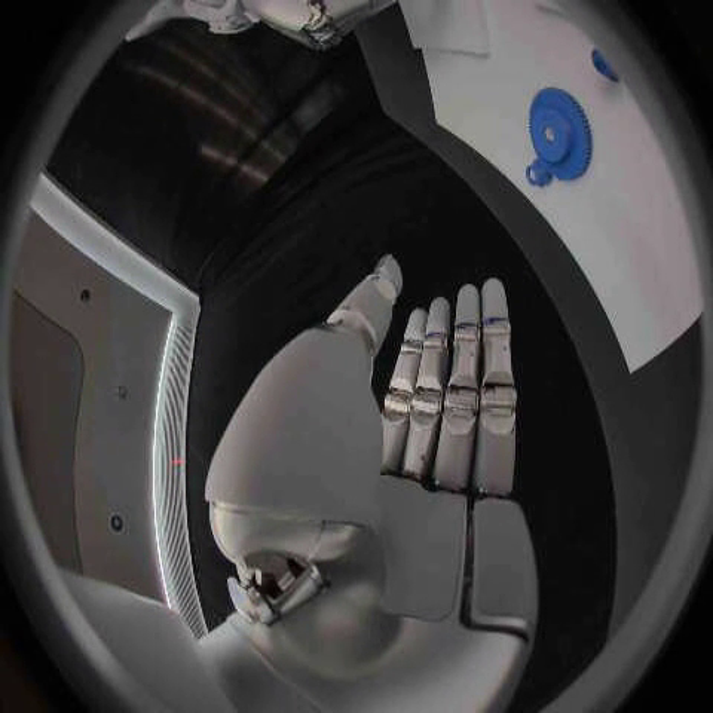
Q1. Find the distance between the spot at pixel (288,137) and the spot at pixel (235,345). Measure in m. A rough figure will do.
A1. Around 0.99 m.

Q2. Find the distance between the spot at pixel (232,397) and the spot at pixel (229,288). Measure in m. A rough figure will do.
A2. Around 0.63 m.

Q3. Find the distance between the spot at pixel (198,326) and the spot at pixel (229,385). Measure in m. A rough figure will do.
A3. Around 0.74 m.

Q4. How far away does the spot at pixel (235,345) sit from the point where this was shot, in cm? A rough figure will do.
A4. Around 98 cm.

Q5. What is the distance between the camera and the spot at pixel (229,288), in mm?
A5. Around 1153 mm.

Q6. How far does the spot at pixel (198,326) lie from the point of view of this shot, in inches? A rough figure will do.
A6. Around 50 in.

